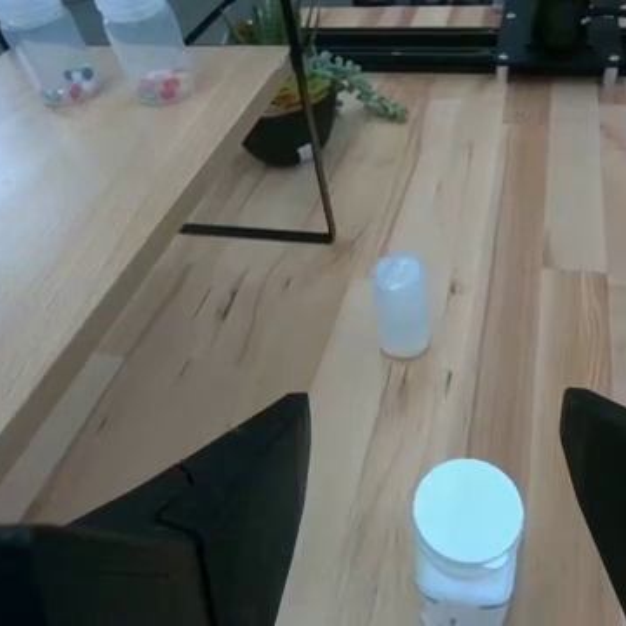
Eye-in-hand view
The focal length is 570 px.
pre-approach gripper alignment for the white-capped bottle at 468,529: 20 millimetres right; 80 millimetres down
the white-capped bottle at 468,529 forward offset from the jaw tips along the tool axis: 63 millimetres
